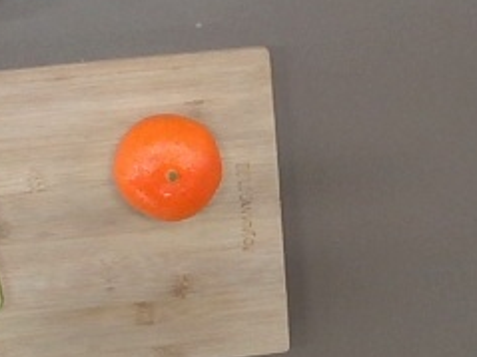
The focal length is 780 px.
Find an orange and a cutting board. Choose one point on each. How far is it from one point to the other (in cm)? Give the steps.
Orange: pixel (166, 156), depth ≈ 51.9 cm
Cutting board: pixel (112, 290), depth ≈ 59.0 cm
Difference across the image ≈ 11.0 cm
Depth difference = 59.0 - 51.9 = 7.1 cm
Distance = sqrt(difference across the image^2 + depth difference^2) = sqrt(11.0^2 + 7.1^2) = 13.1 cm
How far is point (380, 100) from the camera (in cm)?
58.7
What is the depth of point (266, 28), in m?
0.574
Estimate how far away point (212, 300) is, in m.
0.595
